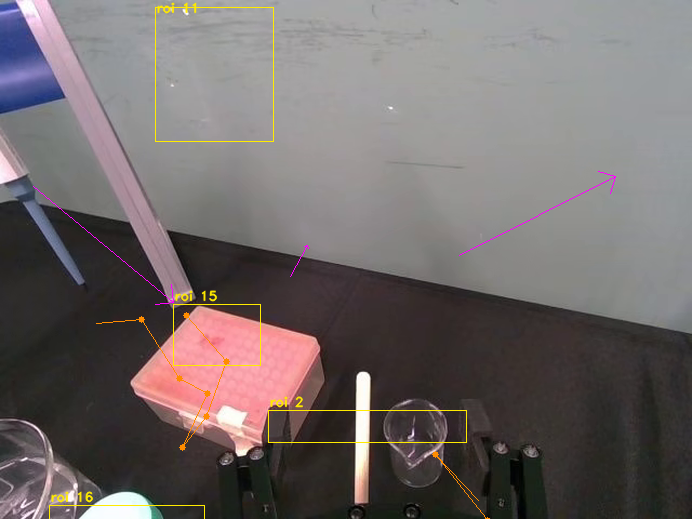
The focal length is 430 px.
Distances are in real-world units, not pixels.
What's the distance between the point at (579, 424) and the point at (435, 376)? Around 10.7 centimetres
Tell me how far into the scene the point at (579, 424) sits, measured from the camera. Around 30.3 centimetres
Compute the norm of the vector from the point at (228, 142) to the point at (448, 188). Around 40.8 centimetres
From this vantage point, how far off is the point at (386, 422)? Around 26.7 centimetres
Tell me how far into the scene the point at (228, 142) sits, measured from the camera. Around 78.2 centimetres
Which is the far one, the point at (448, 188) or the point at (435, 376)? The point at (448, 188)
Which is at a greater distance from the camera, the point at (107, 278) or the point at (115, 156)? The point at (107, 278)
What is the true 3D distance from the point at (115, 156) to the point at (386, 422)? Around 31.4 centimetres
